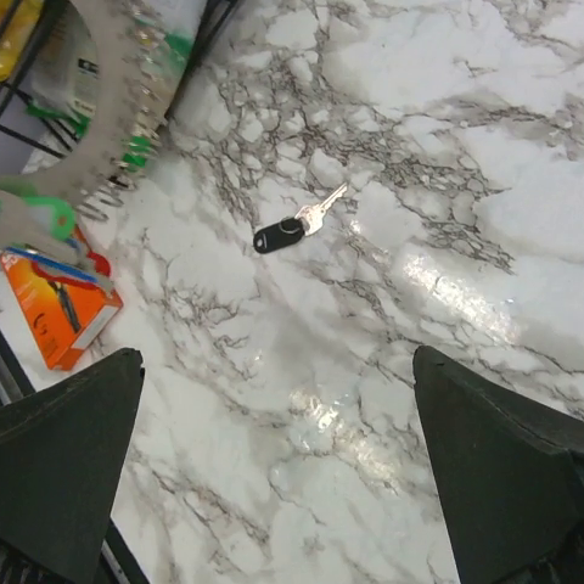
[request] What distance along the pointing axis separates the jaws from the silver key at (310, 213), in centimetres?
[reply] It's 22.1 centimetres.
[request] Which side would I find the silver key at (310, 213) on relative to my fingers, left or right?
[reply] The silver key at (310, 213)? right.
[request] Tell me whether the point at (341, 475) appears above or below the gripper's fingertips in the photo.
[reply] In the photo, the point at (341, 475) is below the gripper's fingertips.
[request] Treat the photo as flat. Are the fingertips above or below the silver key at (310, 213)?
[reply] The fingertips appear below the silver key at (310, 213) in the photo.
